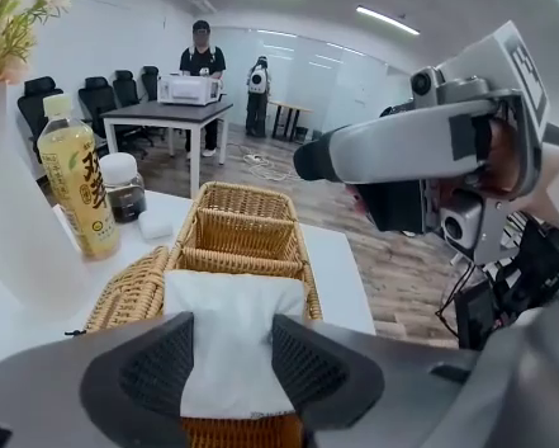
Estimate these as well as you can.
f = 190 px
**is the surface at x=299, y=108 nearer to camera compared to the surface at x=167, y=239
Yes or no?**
No

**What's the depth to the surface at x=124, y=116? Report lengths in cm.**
From the lens, the surface at x=124, y=116 is about 89.9 centimetres away.

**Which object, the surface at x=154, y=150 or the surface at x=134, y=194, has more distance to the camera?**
Between the surface at x=154, y=150 and the surface at x=134, y=194, the object deeper in the scene is the surface at x=154, y=150.

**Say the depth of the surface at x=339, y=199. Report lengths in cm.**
The estimated depth of the surface at x=339, y=199 from the camera is 238.1 centimetres.

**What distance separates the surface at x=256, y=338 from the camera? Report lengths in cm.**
From where the picture was taken, the surface at x=256, y=338 is about 9.7 centimetres away.

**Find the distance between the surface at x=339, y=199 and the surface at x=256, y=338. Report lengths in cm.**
The surface at x=256, y=338 lies at a distance from the surface at x=339, y=199 of about 242.9 centimetres.

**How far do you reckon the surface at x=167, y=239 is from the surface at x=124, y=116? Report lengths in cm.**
The 3D distance between the surface at x=167, y=239 and the surface at x=124, y=116 comes to 128.9 centimetres.

